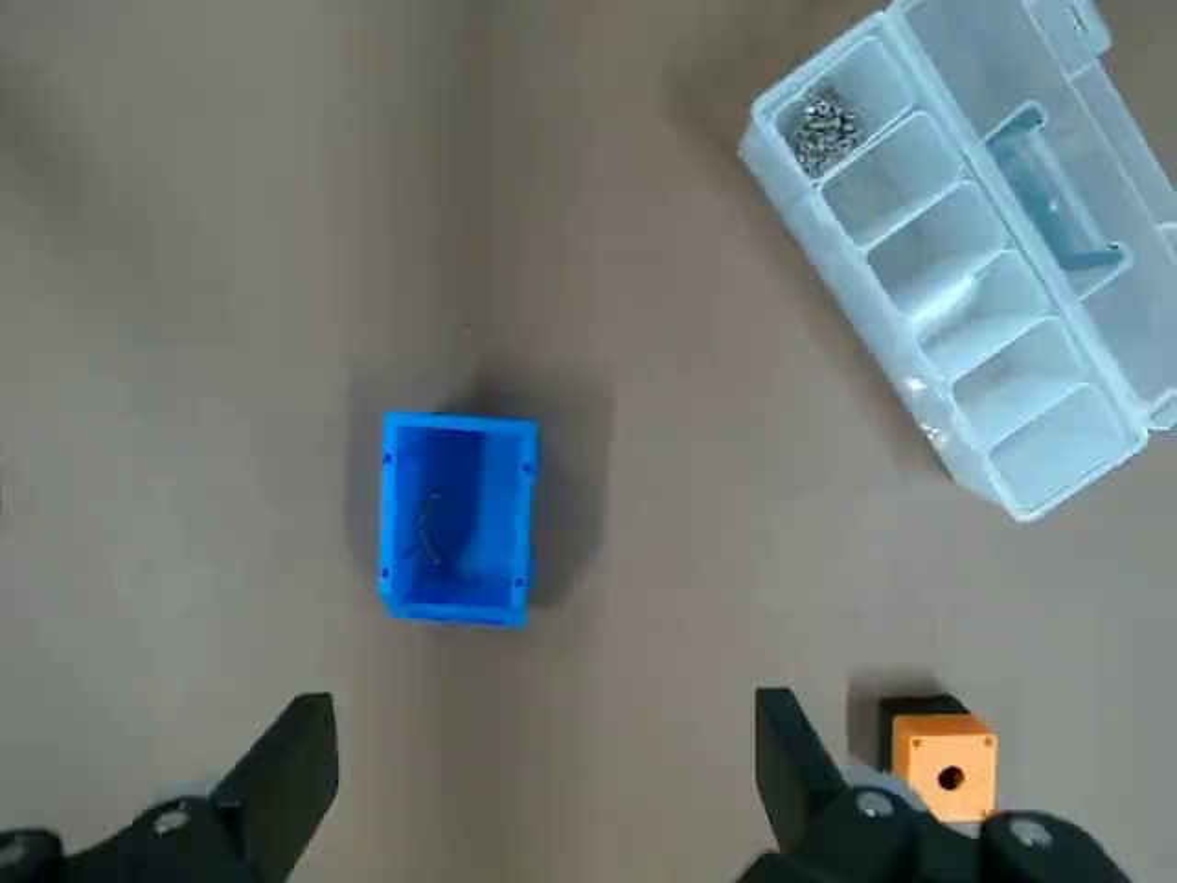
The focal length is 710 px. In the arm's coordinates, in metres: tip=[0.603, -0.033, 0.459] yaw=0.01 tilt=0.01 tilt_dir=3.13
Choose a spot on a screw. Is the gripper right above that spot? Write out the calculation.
Screw: at (872, 801)
Spot straight below the gripper: (590, 447)
Gap right in the picture ≈ 0.047 m
Gap up in the picture ≈ 0.013 m, ignoring height (the point only appears below the landing spot because of the viewpoint)
Picture right, in the arm's axes = (cos(yaw), sin(yaw)) = (cos(0.01), sin(0.01)) = (1.000, 0.010)
Picture up, in the arm's axes = (-sin(yaw), cos(yaw)) = (-0.010, 1.000)
Move = gap right × picture right + gap up × picture up = 0.047 × (1.000, 0.010) + 0.013 × (-0.010, 1.000) = (0.047, 0.013) m
New position = tip + move = (0.603, -0.033) + (0.047, 0.013) = (0.650, -0.020) m
Length of the move = √(0.047² + 0.013²) = 0.049 m
Lined up (within 0.02 m)? 0.049 ≥ 0.02, so no
